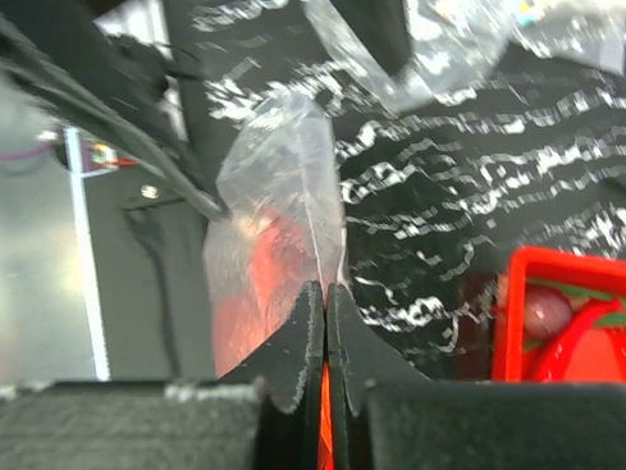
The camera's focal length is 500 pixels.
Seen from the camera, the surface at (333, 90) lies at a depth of 61.8 centimeters.
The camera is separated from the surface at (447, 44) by 63.0 centimeters.
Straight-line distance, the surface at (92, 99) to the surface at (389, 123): 51.2 centimeters.
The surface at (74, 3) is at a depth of 12.0 centimeters.
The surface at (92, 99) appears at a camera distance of 13.3 centimeters.
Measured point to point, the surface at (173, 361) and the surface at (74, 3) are 46.0 centimeters apart.
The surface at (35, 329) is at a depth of 53.4 centimeters.
